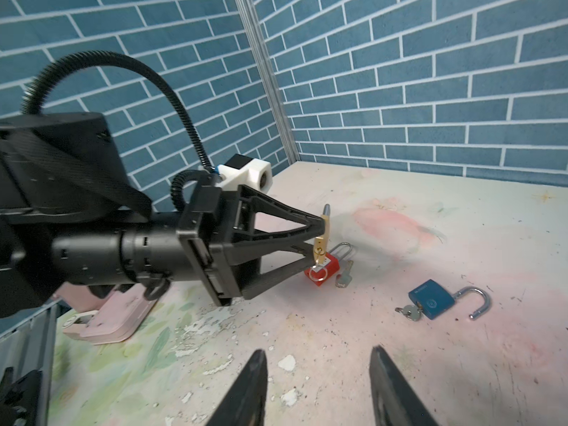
Prompt: In a mirrored copy of this image, which would be further right, the red padlock near 321,276 or the blue padlock near 433,300?
Response: the red padlock

Prompt: After the wrist spins the camera half a turn around its viewing axis, where would the red padlock near 321,276 be relative to the blue padlock near 433,300: left or right?
Response: right

